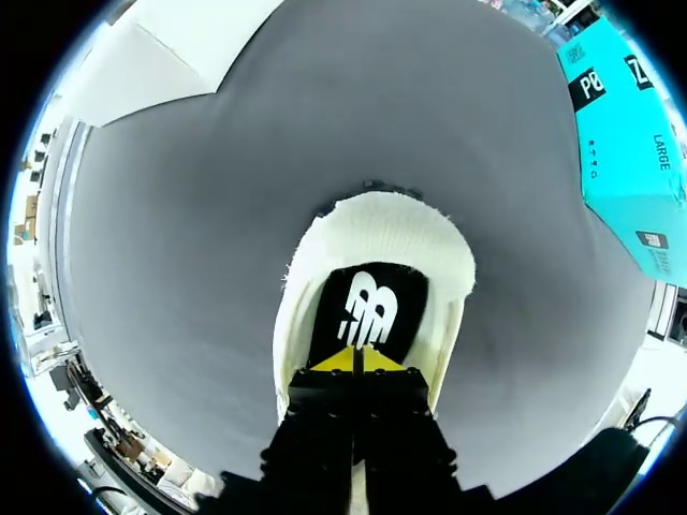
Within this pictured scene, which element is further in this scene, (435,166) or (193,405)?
(193,405)

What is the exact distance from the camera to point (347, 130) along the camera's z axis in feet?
0.483

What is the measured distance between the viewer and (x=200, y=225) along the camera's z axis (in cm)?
15.8

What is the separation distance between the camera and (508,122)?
142mm

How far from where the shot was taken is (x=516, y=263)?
0.161 m

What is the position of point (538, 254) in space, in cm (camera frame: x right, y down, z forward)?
(16.4, -0.9, 15.9)

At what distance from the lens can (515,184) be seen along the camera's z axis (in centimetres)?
15.1

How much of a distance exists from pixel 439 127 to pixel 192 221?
0.222 m

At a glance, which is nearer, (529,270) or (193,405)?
(529,270)

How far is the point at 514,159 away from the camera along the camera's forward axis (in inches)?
5.81

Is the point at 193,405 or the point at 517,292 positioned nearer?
the point at 517,292

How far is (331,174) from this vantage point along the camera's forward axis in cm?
15.2

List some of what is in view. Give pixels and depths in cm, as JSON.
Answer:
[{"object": "black insole", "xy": [371, 303], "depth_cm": 12.4}]

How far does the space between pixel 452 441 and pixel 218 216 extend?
343mm

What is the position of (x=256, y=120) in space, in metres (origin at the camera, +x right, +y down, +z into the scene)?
(-0.086, -0.119, 0.145)

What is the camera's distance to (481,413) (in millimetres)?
185

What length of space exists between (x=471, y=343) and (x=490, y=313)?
31 millimetres

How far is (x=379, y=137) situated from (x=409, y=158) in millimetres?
27
